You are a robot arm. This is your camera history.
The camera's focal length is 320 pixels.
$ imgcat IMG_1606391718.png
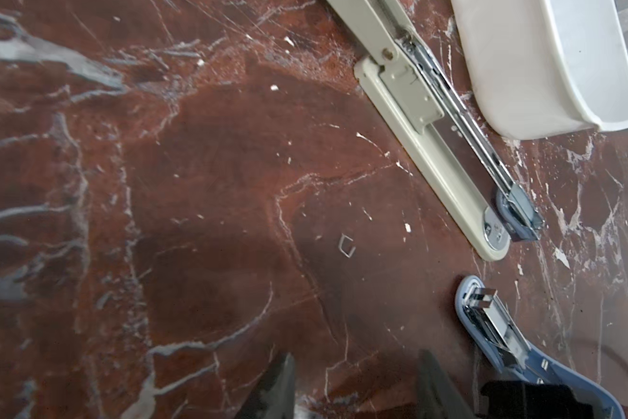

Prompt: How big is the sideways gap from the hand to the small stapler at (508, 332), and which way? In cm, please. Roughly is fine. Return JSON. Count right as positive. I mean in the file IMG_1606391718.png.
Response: {"right_cm": 9}

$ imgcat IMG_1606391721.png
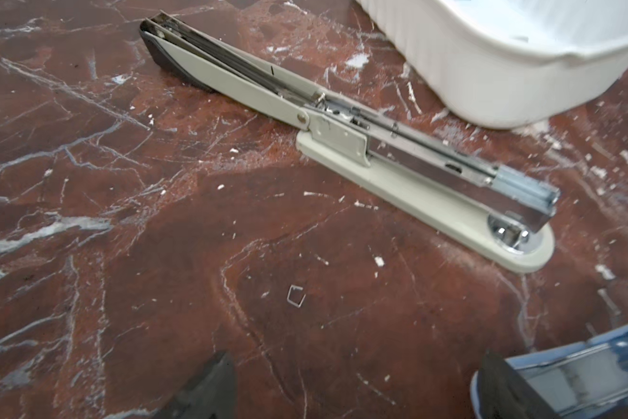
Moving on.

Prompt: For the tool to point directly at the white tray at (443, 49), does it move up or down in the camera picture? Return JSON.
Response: {"answer": "up"}

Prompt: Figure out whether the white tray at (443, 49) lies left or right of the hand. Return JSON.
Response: {"answer": "right"}

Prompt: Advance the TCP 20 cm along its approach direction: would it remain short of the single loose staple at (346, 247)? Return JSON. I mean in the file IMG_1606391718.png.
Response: {"answer": false}

